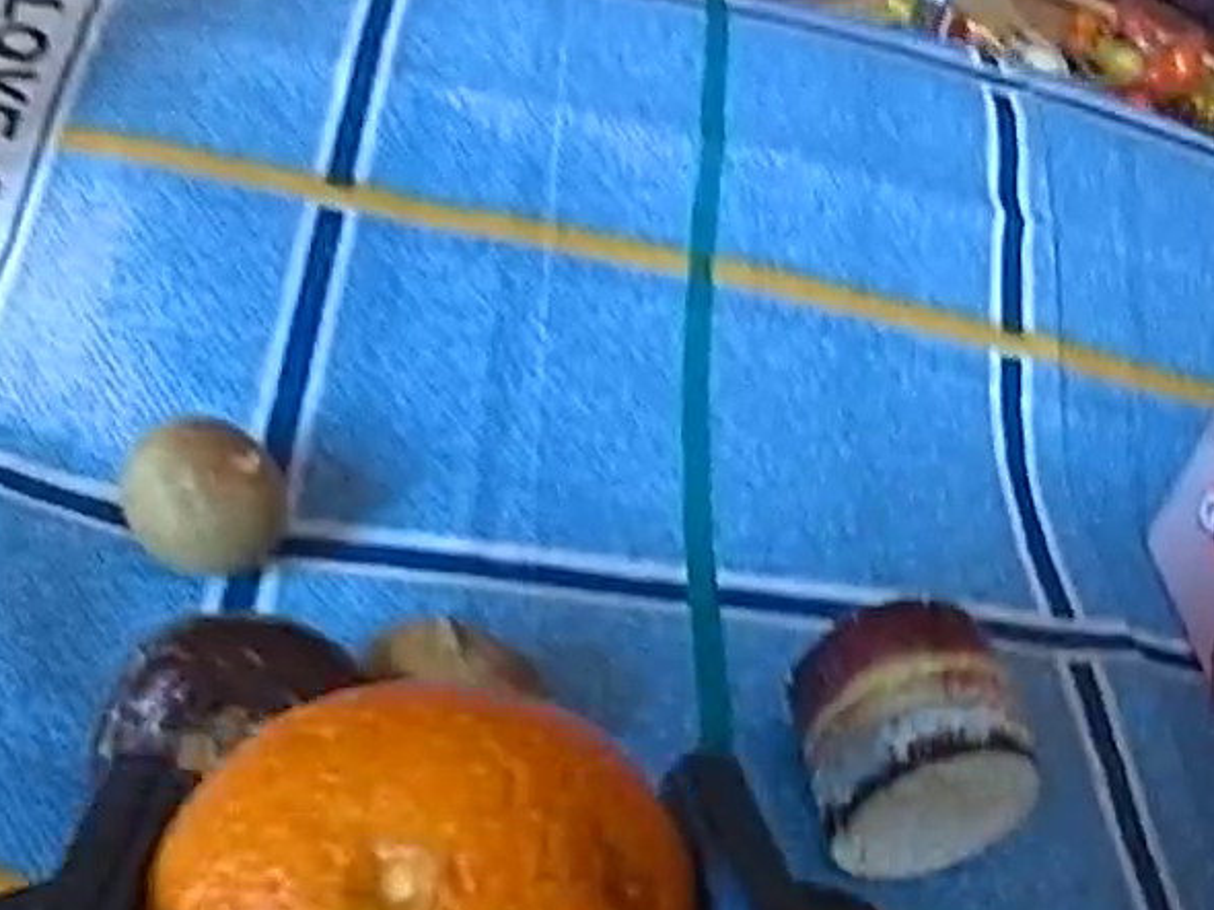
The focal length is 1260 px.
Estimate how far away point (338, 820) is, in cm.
9.6
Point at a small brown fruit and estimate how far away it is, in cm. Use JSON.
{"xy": [200, 493], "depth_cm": 19.5}
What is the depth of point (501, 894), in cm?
9.1
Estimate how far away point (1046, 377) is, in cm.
26.6
